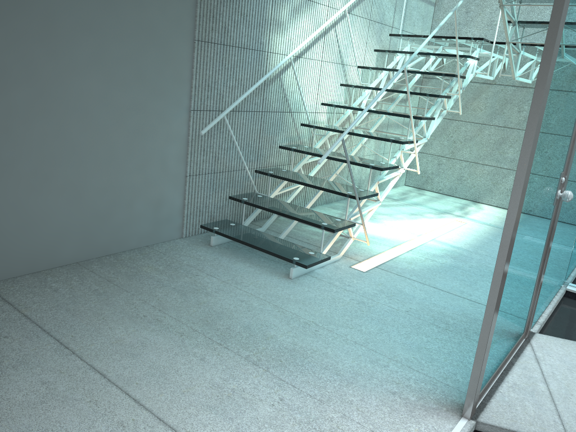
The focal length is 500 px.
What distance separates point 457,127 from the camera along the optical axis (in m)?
5.27

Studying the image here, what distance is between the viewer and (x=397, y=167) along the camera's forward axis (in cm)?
325

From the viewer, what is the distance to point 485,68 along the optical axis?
5027 millimetres

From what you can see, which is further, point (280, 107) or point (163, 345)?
point (280, 107)

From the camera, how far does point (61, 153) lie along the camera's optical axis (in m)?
2.42

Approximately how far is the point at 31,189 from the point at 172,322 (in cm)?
95

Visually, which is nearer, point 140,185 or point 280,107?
point 140,185

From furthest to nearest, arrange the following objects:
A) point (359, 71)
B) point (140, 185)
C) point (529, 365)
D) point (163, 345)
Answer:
point (359, 71), point (140, 185), point (529, 365), point (163, 345)

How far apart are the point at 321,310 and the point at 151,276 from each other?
0.89 meters

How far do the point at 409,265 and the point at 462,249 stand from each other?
2.18 feet

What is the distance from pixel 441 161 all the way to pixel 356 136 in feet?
4.34

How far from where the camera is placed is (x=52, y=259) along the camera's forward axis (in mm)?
2518

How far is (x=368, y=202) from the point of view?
4.69 m

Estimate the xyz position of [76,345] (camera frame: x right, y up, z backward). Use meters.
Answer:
(-0.80, -0.55, -1.89)

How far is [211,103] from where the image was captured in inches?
122

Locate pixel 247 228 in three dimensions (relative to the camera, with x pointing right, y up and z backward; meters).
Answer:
(-0.25, -0.19, -3.15)

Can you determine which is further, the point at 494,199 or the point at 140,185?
the point at 494,199

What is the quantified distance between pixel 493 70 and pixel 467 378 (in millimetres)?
3513

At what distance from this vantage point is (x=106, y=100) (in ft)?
8.36

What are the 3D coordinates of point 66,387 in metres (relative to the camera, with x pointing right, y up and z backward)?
(-0.73, -0.62, -1.64)

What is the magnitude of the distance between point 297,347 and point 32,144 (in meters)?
1.52

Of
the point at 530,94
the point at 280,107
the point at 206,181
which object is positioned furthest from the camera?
the point at 530,94

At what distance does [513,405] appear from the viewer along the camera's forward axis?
1818 millimetres
